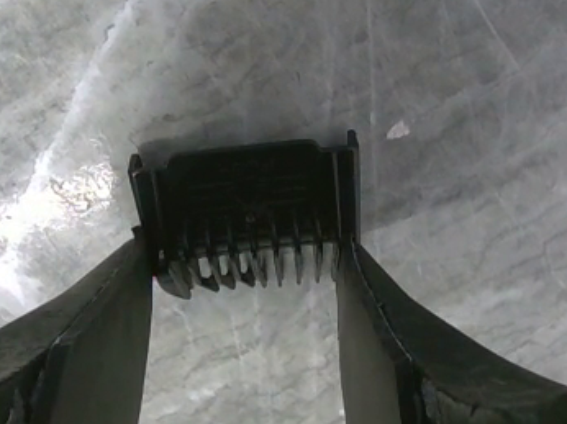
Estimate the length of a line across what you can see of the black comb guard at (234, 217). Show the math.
Actual span ~ 4.9 cm
Edges: (142, 227), (358, 205)
Span in pixels = sqrt((358 - 142)**2 + (227 - 205)**2) = 217 px
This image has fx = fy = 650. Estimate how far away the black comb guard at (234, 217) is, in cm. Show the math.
Distance = focal length * actual span / span in pixels = 650 * 4.9 / 217 = 14.7 cm
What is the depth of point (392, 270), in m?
0.164
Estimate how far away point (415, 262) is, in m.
0.163
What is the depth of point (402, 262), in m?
0.163
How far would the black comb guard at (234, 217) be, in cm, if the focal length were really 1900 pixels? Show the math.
Distance = focal length * actual span / span in pixels = 1900 * 4.9 / 217 = 42.9 cm
